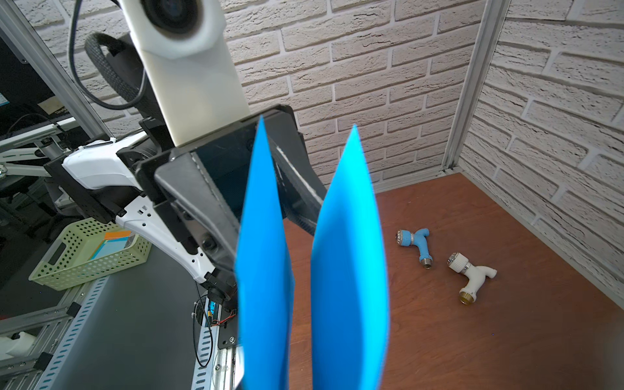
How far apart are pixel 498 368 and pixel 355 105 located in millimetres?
606

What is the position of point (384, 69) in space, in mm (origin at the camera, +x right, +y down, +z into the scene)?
(222, -306, 584)

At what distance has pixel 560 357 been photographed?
1.228 feet

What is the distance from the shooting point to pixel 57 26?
446mm

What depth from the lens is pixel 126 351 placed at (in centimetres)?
51.2

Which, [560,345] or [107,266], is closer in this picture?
[560,345]

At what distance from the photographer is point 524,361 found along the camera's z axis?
0.379 metres

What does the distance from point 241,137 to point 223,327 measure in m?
0.518

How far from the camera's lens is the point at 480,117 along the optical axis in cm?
64.4

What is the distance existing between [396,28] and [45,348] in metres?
1.156

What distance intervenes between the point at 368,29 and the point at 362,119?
0.684 feet

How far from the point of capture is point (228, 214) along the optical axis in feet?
0.335

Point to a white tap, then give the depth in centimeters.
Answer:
[473,277], 47.0 centimeters

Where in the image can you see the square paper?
[112, 248]

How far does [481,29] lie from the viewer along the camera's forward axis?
1.817 feet

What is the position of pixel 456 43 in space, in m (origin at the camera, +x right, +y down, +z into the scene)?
(0.404, -0.362, 0.570)

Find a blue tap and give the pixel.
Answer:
(417, 243)

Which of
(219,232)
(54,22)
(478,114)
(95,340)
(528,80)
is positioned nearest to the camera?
(219,232)

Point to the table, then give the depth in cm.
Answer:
(473, 337), 41.5 cm

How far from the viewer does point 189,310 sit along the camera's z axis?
21.79 inches

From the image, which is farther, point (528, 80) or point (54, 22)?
point (528, 80)
